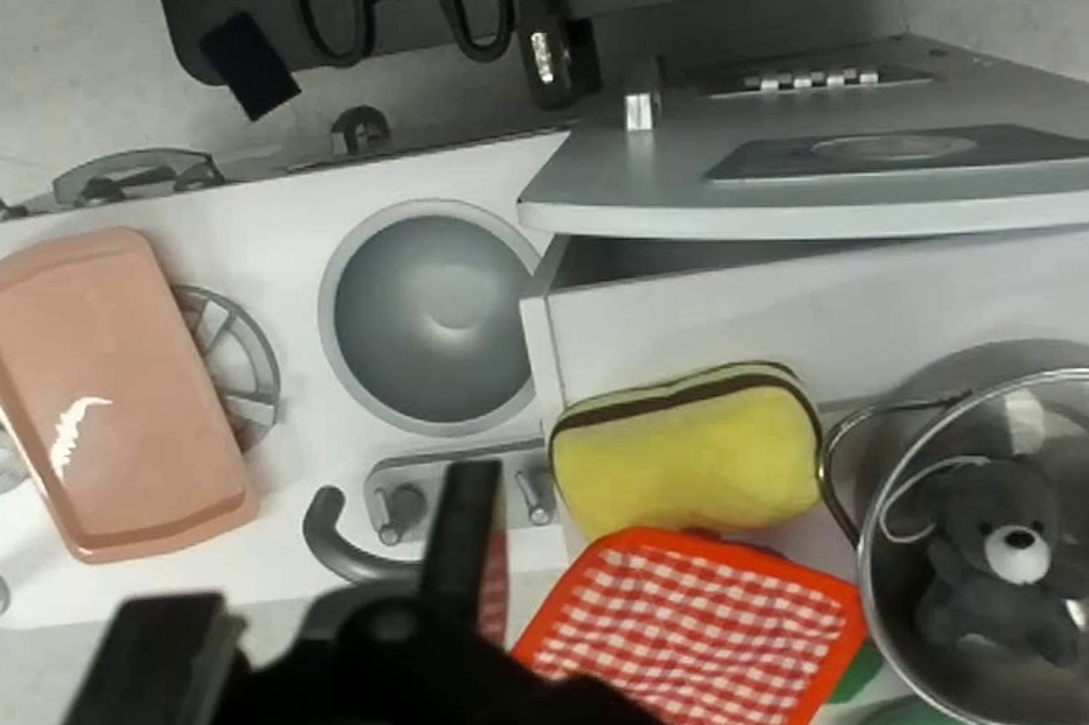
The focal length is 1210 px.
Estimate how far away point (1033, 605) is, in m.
0.387
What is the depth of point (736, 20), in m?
1.181
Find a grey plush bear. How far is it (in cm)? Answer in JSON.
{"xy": [999, 594], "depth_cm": 38.6}
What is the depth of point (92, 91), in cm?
128.0
